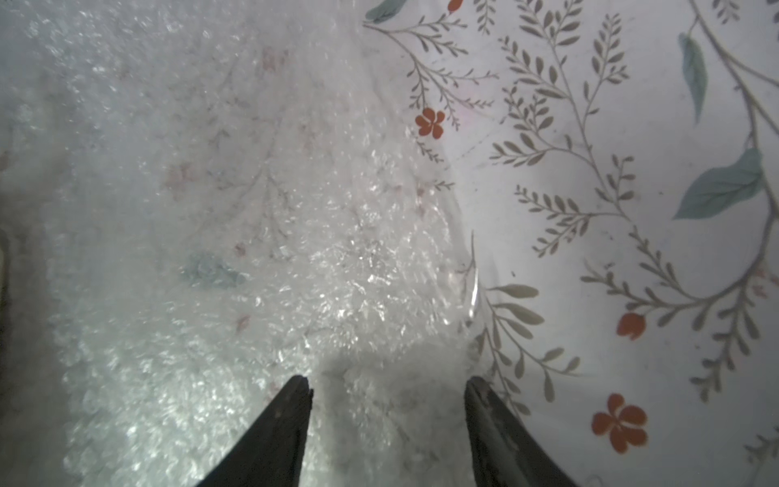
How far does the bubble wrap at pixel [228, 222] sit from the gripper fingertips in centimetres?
About 10.1 centimeters
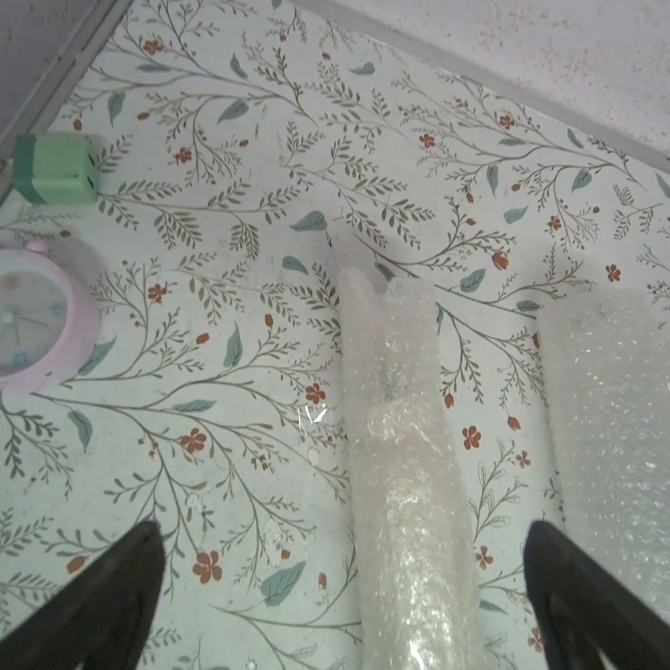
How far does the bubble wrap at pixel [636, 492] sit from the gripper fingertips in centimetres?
About 23.7 centimeters
